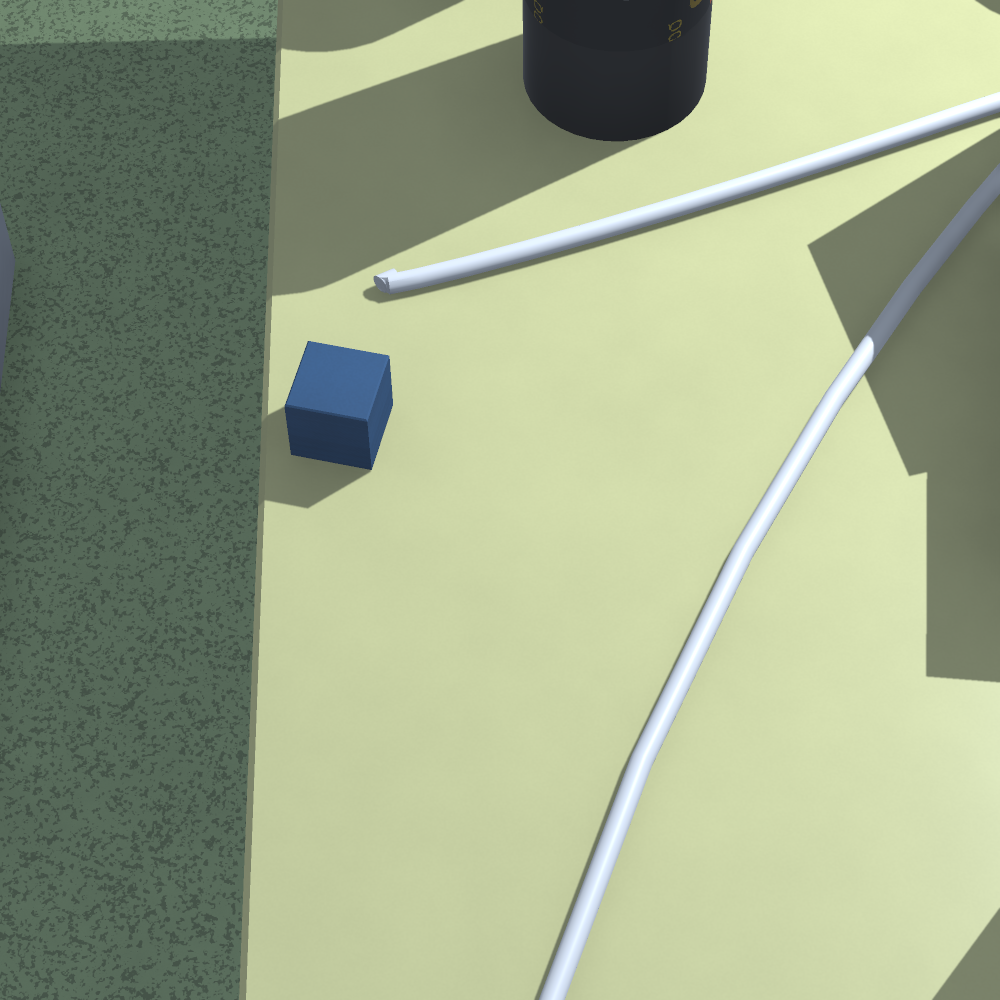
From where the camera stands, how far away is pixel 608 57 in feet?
2.515

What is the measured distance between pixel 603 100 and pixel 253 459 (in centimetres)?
89.4

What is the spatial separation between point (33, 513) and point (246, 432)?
0.493 ft

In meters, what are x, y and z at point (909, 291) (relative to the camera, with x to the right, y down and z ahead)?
(0.124, -0.063, 0.752)

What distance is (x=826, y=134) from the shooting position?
798mm

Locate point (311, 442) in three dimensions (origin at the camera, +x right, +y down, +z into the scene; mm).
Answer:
(-54, -17, 719)

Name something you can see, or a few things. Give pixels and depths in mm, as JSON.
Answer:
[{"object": "cube", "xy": [339, 405], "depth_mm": 707}]

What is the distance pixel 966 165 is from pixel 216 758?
841mm

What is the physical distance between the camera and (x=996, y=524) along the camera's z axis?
0.711 m

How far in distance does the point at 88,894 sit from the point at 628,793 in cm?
87.3

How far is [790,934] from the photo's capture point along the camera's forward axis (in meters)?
0.638

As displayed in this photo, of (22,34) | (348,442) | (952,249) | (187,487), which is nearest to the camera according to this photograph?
(348,442)

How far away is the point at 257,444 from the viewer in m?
1.656

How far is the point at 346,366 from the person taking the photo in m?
0.715

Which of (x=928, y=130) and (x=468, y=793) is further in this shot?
(x=928, y=130)

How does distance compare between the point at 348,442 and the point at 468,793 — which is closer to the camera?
the point at 468,793

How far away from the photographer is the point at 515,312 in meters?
0.757

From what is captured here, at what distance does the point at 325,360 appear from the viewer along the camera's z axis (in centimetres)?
71.6
